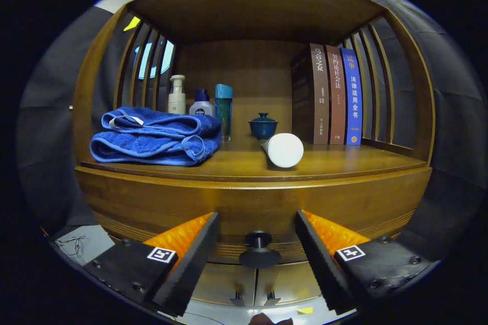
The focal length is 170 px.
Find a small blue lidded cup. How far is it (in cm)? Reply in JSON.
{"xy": [263, 125], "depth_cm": 37.3}
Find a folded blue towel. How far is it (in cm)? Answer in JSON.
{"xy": [154, 136], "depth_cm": 16.8}
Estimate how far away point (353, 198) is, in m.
0.133
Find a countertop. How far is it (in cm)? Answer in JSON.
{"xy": [333, 166], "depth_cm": 17.2}
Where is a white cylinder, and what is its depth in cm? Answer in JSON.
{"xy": [283, 149], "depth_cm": 16.3}
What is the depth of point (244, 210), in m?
0.131
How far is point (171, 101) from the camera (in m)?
0.334
